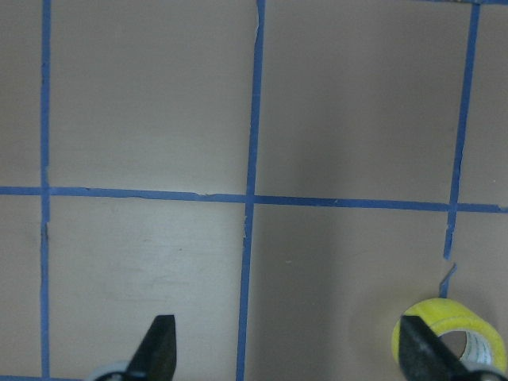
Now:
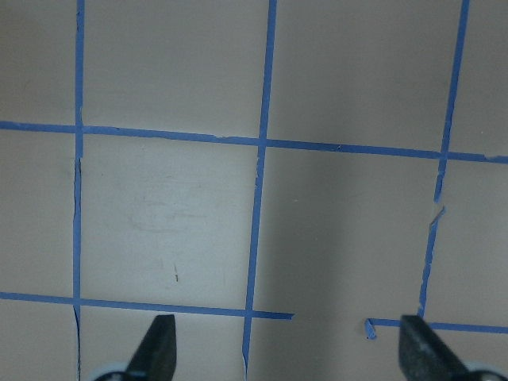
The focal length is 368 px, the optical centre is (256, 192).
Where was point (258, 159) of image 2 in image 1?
[246, 217]
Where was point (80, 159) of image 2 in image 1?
[47, 223]
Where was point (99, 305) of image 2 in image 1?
out of view
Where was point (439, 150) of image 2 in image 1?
[447, 202]
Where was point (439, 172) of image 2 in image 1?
[448, 226]
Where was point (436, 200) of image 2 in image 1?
[446, 256]
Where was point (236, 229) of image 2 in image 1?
[223, 296]
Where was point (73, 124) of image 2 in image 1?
[38, 185]
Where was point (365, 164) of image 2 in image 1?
[365, 220]
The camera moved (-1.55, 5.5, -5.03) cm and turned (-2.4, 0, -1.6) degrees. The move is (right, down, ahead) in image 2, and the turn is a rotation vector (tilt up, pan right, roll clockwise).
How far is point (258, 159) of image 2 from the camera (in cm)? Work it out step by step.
Same point in image 1: (246, 217)
Lens distortion: small
Without the rotation = (246, 217) rotated by (2.4, 0, 1.6) degrees = (246, 201)
Disparity in y = 201 − 159 = 42 px
Pixels from centre = 201 − 192 = 9 px
Depth = (focal length × move down − pixels from centre × move ahead) ÷ disparity = (368 × 5.5 − 9 × (-5.03)) ÷ 42 = (2024 − (-45.27)) ÷ 42 = 2069.27 ÷ 42 = 49.3 cm
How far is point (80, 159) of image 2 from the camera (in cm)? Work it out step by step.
Same point in image 1: (47, 223)
Lens distortion: small
Without the rotation = (47, 223) rotated by (2.4, 0, 1.6) degrees = (47, 202)
Disparity in y = 202 − 159 = 43 px
Pixels from centre = 202 − 192 = 10 px
Depth = (focal length × move down − pixels from centre × move ahead) ÷ disparity = (368 × 5.5 − 10 × (-5.03)) ÷ 43 = (2024 − (-50.3)) ÷ 43 = 2074.3 ÷ 43 = 48.2 cm
